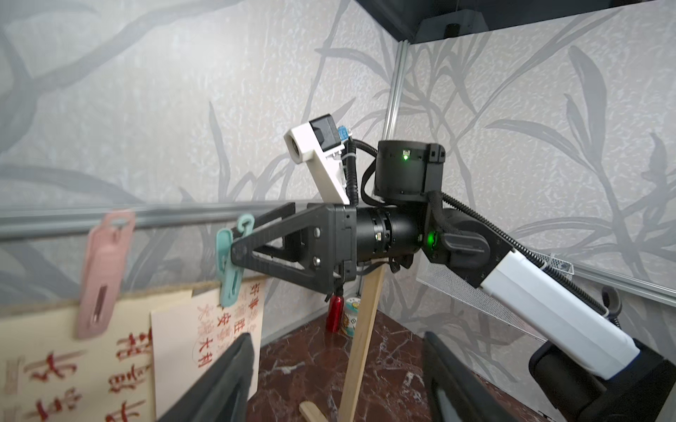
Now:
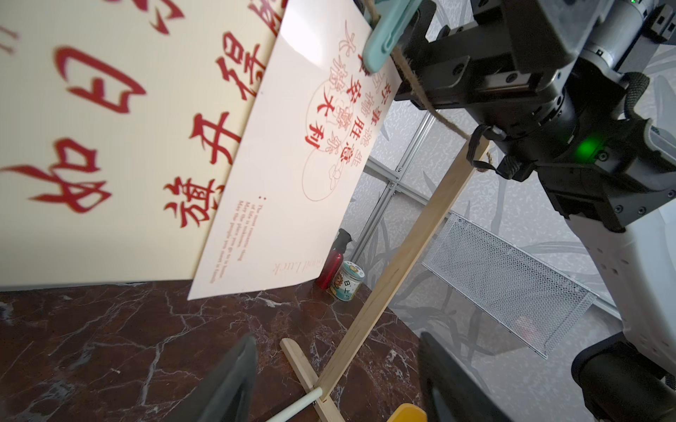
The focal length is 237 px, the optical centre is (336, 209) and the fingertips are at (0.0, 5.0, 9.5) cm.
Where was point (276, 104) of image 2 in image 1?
[167, 370]
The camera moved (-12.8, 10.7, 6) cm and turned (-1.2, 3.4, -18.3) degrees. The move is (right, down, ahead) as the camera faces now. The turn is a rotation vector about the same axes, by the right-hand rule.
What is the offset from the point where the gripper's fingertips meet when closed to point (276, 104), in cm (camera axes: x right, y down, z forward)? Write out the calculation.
Same point in image 1: (167, 370)
Lens distortion: small, but non-square pixels can throw off triangulation
Depth by eye ≈ 11.3 cm
Right of the camera ≈ -2.9 cm
Down from the camera ≈ -4.7 cm
From the fingertips = (right, down, depth) − fingertips = (-2.9, -4.7, 11.3) − (0.0, 5.0, 9.5) = (-2.9, -9.7, 1.8) cm
Between the fingers? no
